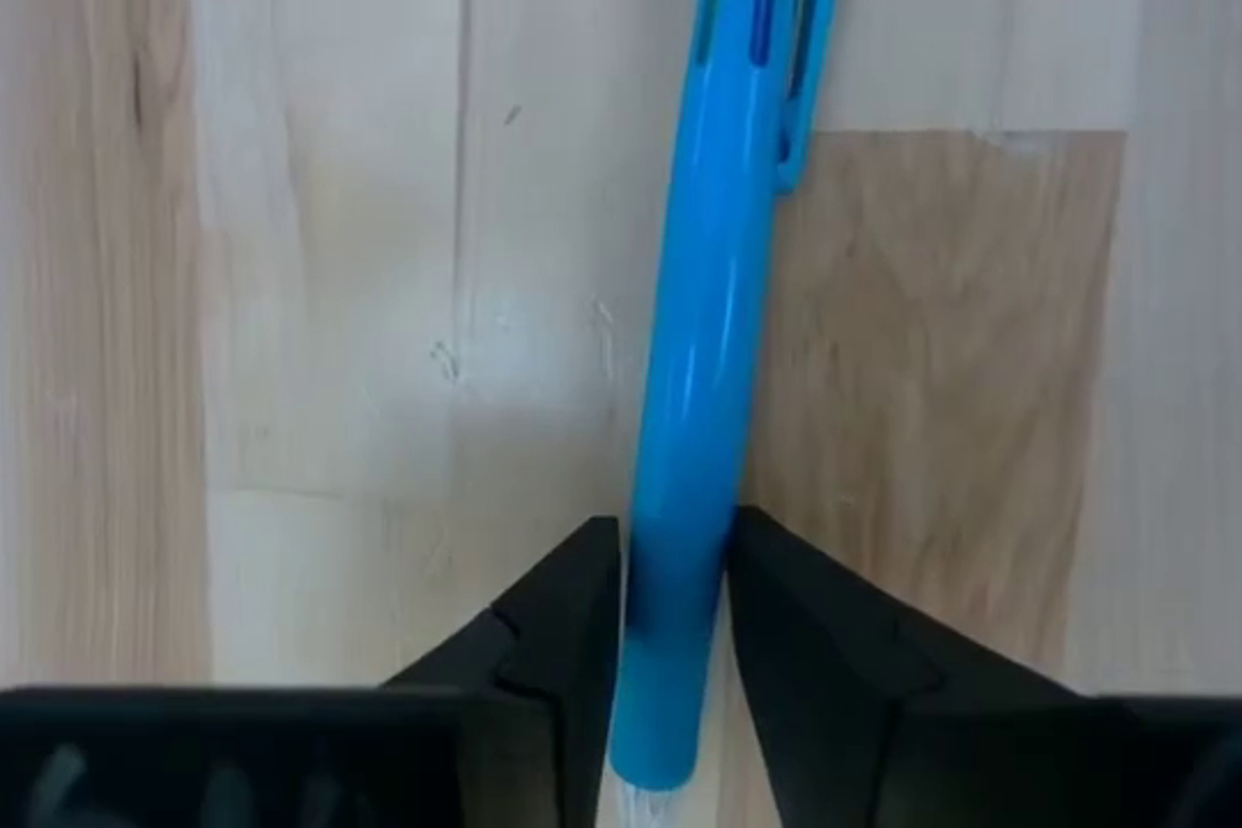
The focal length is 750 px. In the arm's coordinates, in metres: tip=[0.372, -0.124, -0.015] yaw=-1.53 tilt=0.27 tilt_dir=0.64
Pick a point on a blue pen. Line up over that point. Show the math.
Blue pen: pixel (780, 67)
Where the gripper would land: (679, 551)
Offset right in the image ≈ 0.011 m
Offset up in the image ≈ 0.061 m
Image right, in the arm's axes = (cos(yaw), sin(yaw)) = (cos(-1.53), sin(-1.53)) = (0.041, -0.999)
Image up, in the arm's axes = (-sin(yaw), cos(yaw)) = (0.999, 0.041)
Move = offset right · image right + offset up · image up = 0.011 · (0.041, -0.999) + 0.061 · (0.999, 0.041) = (0.061, -0.008) m
Goal = tip + move = (0.372, -0.124) + (0.061, -0.008) = (0.433, -0.132) m
Length of the move = √(0.061² + (-0.008)²) = 0.062 m
Lined up to begin with (within 0.02 m)? 0.062 ≥ 0.02, so no
